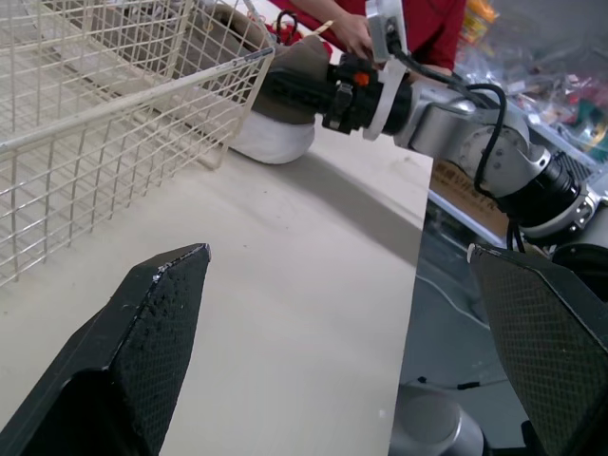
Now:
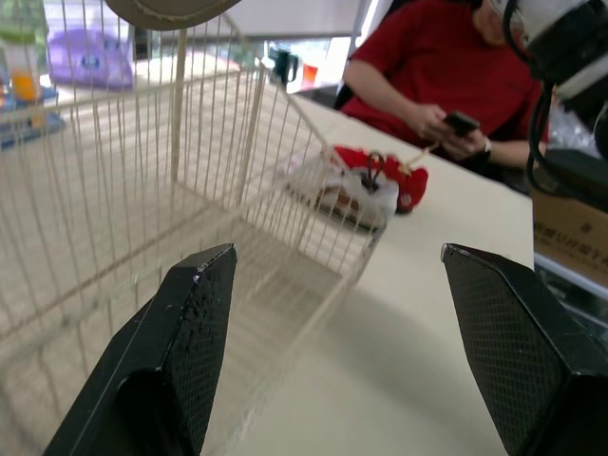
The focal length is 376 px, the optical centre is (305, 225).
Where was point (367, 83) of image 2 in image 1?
out of view
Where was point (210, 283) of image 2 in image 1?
on the gripper
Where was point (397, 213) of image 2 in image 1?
hidden
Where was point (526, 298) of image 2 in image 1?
on the gripper
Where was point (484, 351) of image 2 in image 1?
on the gripper
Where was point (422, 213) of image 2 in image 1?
hidden
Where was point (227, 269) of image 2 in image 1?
on the gripper
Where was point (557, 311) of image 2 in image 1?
on the gripper
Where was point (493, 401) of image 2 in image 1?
on the gripper
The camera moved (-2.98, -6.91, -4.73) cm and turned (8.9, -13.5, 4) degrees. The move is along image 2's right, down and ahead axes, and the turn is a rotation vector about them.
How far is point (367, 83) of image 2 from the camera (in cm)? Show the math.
In image 1: out of view, so can't triangulate
Estimated depth ≈ 95.9 cm
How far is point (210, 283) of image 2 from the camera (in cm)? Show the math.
In image 1: it moves with the camera, so can't triangulate
Estimated depth ≈ 7.9 cm
